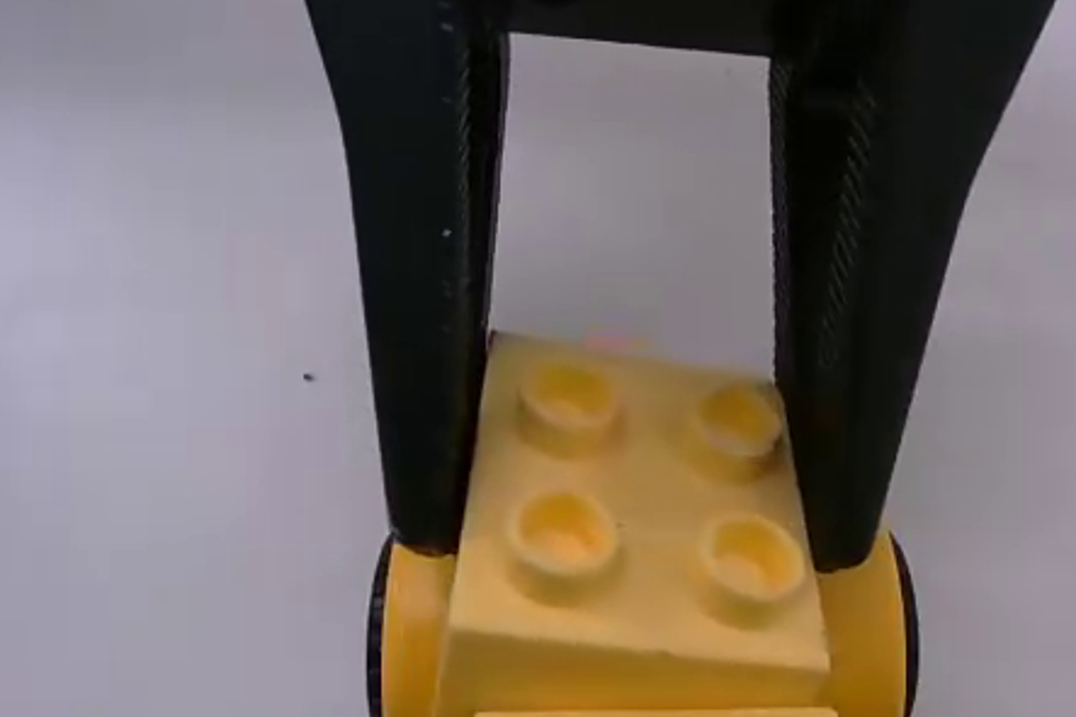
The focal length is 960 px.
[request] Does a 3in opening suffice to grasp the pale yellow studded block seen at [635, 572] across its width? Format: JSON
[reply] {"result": true}
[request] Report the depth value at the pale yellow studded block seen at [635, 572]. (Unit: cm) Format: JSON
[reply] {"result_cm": 8.7}
